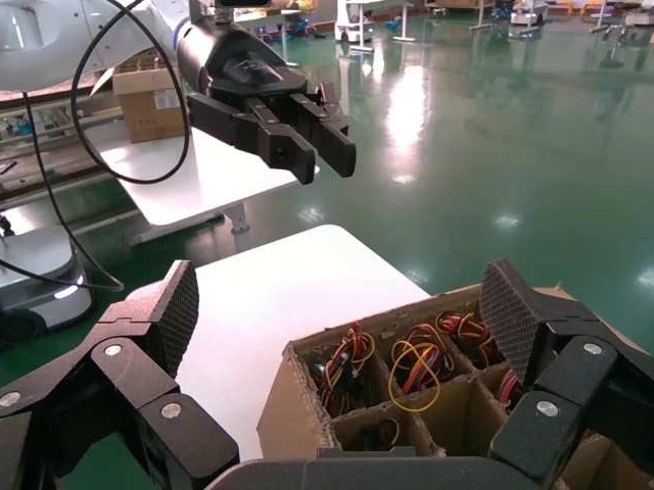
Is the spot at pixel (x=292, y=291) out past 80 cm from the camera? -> yes
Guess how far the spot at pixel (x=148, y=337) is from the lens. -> 10.8 cm
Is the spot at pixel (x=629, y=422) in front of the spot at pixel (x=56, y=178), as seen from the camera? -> yes
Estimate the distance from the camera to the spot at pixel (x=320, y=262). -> 112.0 cm
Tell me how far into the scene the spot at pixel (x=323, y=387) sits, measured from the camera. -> 48.6 cm
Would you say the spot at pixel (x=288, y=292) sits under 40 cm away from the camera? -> no
